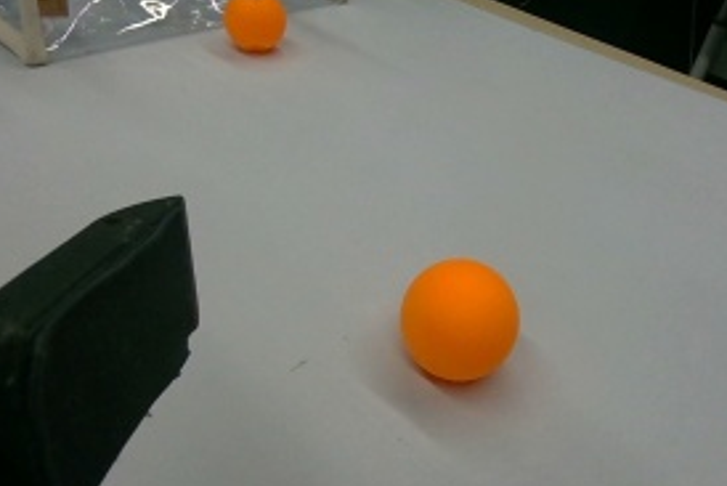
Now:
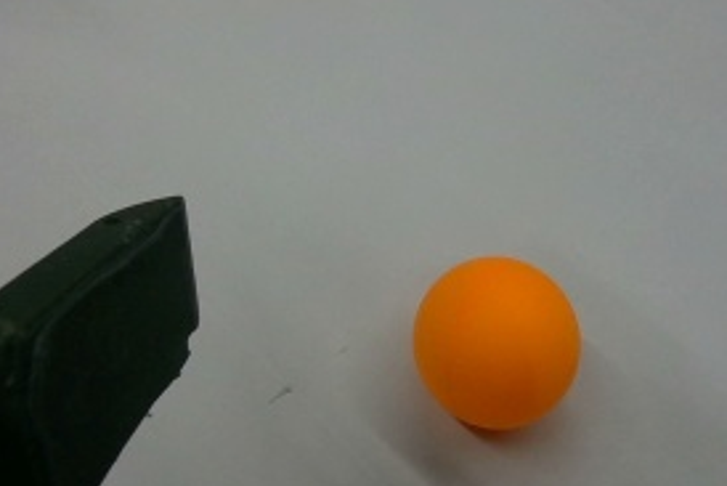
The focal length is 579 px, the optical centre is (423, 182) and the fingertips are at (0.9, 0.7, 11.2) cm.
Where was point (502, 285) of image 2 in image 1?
[466, 273]
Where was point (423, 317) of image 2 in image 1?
[408, 297]
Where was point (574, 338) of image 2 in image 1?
[516, 313]
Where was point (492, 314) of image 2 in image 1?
[459, 290]
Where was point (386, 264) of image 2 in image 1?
[372, 280]
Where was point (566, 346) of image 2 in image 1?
[511, 317]
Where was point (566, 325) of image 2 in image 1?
[510, 303]
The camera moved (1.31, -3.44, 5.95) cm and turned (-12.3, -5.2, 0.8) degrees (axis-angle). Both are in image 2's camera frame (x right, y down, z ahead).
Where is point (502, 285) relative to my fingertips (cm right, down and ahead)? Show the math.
Same point in image 1: (466, 273)
Lens distortion: small
Without the rotation = (466, 273) rotated by (12.3, 5.2, -0.8) degrees = (519, 147)
Shift in y = 147 - 285 = -138 px
Pixels from centre = 147 - 182 = -35 px
Depth = (focal length * move down - pixels from centre * move ahead) / shift = (579 * (-3.44) - (-35) * 5.95) / (-138) = (-1991.76 - (-208.25)) / (-138) = -1783.51 / (-138) = 12.9 cm
Right of the camera = (x - centre x) * depth / focal length = (502 - 423) * 12.9 / 579 = 1.8 cm
Down from the camera = (y - centre y) * depth / focal length = (285 - 182) * 12.9 / 579 = 2.3 cm
Offset = (right, down, depth) - fingertips = (1.8, 2.3, 12.9) - (0.9, 0.7, 11.2) = (0.9, 1.6, 1.7) cm
Between the fingers? no
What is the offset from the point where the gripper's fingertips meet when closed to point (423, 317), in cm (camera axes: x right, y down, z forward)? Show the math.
Same point in image 1: (408, 297)
Lens distortion: small
Without the rotation = (408, 297) rotated by (12.3, 5.2, -0.8) degrees = (461, 171)
Shift in y = 171 - 317 = -146 px
Pixels from centre = 171 - 182 = -11 px
Depth = (focal length * move down - pixels from centre * move ahead) / shift = (579 * (-3.44) - (-11) * 5.95) / (-146) = (-1991.76 - (-65.45)) / (-146) = -1926.31 / (-146) = 13.2 cm
Right of the camera = (x - centre x) * depth / focal length = (423 - 423) * 13.2 / 579 = 0.0 cm
Down from the camera = (y - centre y) * depth / focal length = (317 - 182) * 13.2 / 579 = 3.1 cm
Offset = (right, down, depth) - fingertips = (0.0, 3.1, 13.2) - (0.9, 0.7, 11.2) = (-0.9, 2.4, 2.0) cm
Between the fingers? no
